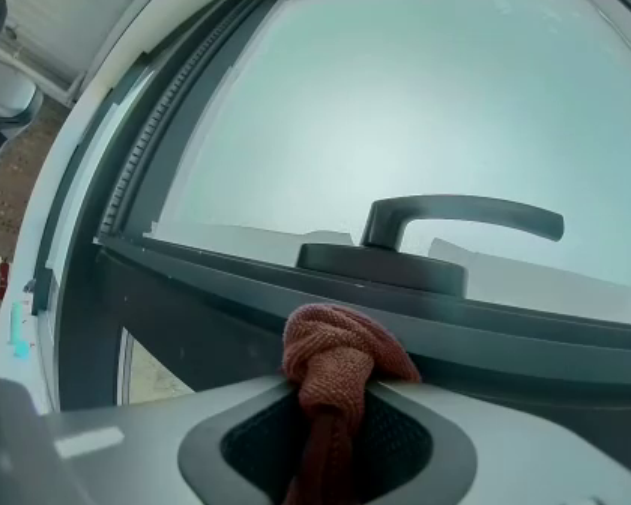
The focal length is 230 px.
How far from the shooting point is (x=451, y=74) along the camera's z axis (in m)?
0.195

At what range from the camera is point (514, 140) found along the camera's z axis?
15.2cm

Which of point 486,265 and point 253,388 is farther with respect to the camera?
point 486,265

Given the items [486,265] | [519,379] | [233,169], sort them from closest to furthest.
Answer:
[519,379] < [486,265] < [233,169]

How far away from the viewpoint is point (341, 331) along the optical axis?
0.297 ft

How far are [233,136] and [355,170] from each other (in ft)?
0.727

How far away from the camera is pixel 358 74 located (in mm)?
250

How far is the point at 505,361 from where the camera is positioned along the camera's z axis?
64mm

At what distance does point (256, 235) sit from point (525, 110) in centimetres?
30.9

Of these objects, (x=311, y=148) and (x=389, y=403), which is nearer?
(x=389, y=403)

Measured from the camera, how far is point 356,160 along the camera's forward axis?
0.703 feet

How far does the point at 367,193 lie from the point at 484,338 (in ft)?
0.514

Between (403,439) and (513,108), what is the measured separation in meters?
0.284

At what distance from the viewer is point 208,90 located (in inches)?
15.20

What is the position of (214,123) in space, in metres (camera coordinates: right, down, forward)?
(-0.184, -0.230, 0.367)

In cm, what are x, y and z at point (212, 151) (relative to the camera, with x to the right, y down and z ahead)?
(-16.6, -16.3, 33.8)

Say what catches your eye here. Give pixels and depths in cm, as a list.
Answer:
- rust-red knotted cloth (338, 347): 8.7 cm

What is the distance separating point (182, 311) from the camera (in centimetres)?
16.2
